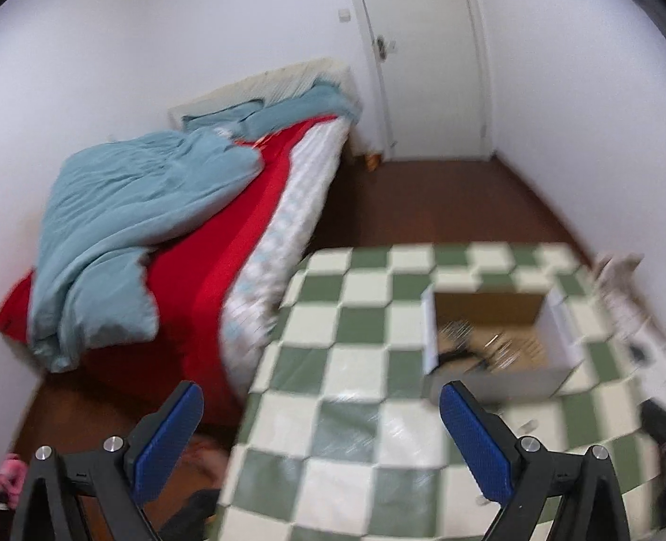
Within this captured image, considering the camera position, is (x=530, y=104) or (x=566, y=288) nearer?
(x=566, y=288)

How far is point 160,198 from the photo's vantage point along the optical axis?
0.617 meters

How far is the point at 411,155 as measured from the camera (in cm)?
213.9

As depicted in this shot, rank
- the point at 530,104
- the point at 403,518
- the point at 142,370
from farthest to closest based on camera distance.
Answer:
the point at 530,104
the point at 142,370
the point at 403,518

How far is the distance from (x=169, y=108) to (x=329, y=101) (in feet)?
4.792

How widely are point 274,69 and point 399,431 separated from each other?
7.610 feet

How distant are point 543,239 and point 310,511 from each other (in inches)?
57.84

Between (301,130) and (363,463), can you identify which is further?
(301,130)

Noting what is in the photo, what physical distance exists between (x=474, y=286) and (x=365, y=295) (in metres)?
0.174

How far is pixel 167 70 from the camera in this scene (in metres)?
1.718

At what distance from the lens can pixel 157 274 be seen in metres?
0.499

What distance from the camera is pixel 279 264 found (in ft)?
1.849

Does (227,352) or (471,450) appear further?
(227,352)

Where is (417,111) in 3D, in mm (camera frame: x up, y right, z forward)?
(1213, 639, 1887)

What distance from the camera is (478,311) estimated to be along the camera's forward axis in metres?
0.338

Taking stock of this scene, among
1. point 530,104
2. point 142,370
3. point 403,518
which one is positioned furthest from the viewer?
point 530,104

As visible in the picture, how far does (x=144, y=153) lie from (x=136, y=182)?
33.3 cm

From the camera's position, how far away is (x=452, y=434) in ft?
0.293

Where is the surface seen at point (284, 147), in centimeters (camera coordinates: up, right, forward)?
(51.3, -19.4, 111.8)

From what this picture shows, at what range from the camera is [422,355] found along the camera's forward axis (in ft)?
1.119

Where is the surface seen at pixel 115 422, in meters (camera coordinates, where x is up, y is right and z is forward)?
(-0.542, -0.801, 0.730)

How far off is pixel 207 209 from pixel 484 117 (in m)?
2.146

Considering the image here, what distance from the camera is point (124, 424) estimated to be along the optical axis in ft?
2.381
